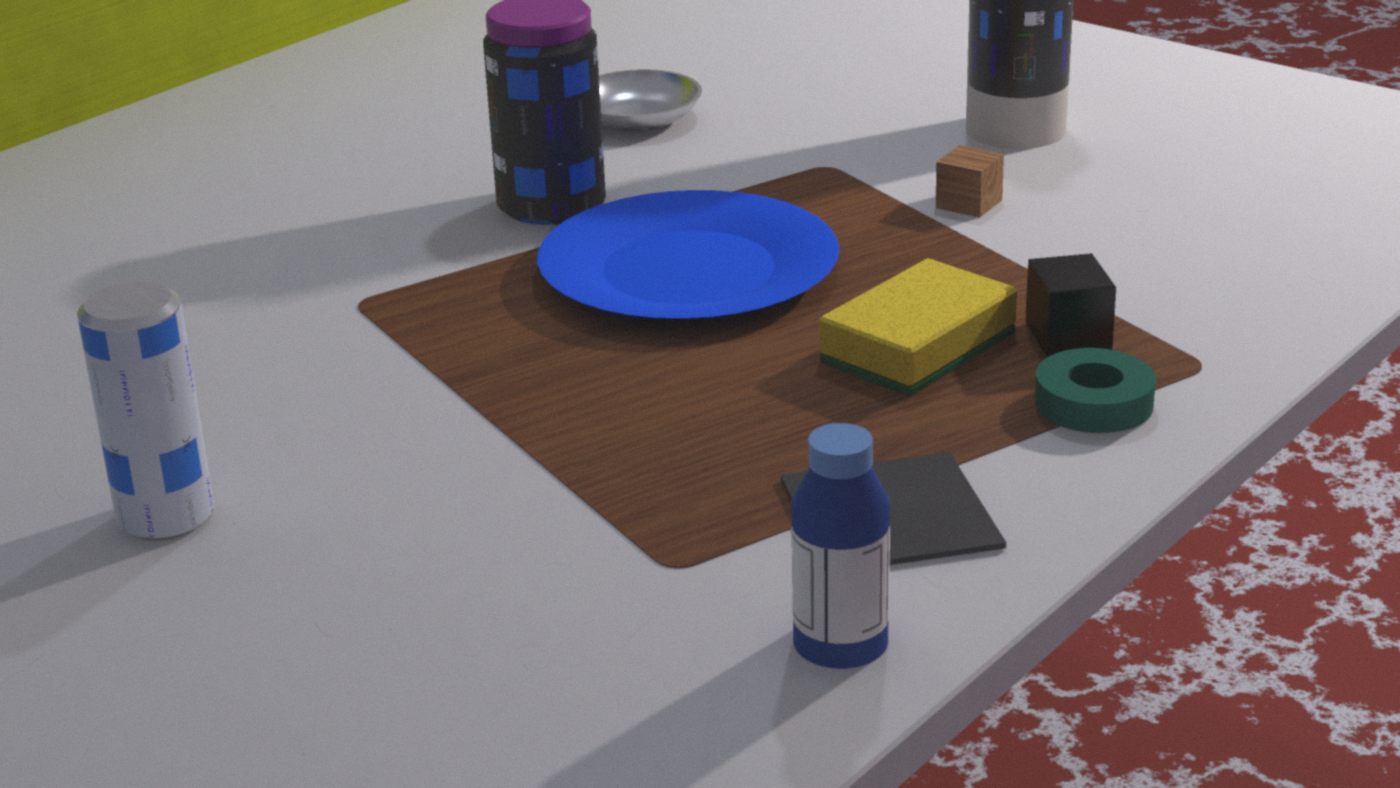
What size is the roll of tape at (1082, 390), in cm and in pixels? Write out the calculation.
Real span: about 6.8 cm
Opposite edges: (1035, 390), (1154, 390)
Apparent span = 1154 - 1035 = 119 px
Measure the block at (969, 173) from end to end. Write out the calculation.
Real span: about 4.8 cm
Opposite edges: (968, 214), (970, 147)
Apparent span = sqrt((970 - 968)^2 + (214 - 147)^2) = 67 px
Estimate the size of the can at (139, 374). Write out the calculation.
Real span: about 13.9 cm
Opposite edges: (124, 283), (167, 538)
Apparent span = sqrt((167 - 124)^2 + (538 - 283)^2) = 259 px
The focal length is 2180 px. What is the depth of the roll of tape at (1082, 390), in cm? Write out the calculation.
Distance from the camera = focal length * real span / apparent span = 2180 * 6.8 / 119 = 124.6 cm
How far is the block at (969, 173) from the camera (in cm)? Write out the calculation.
Distance from the camera = focal length * real span / apparent span = 2180 * 4.8 / 67 = 156.2 cm
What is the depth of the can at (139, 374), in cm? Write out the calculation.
Distance from the camera = focal length * real span / apparent span = 2180 * 13.9 / 259 = 117.0 cm
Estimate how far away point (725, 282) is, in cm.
142.8
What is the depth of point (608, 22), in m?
1.904
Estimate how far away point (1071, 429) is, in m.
1.253
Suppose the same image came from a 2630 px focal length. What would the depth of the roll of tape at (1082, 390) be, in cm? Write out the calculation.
Distance from the camera = focal length * real span / apparent span = 2630 * 6.8 / 119 = 150.3 cm
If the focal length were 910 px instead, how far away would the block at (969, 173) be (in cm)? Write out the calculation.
Distance from the camera = focal length * real span / apparent span = 910 * 4.8 / 67 = 65.2 cm
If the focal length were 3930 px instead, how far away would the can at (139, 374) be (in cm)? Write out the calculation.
Distance from the camera = focal length * real span / apparent span = 3930 * 13.9 / 259 = 210.9 cm
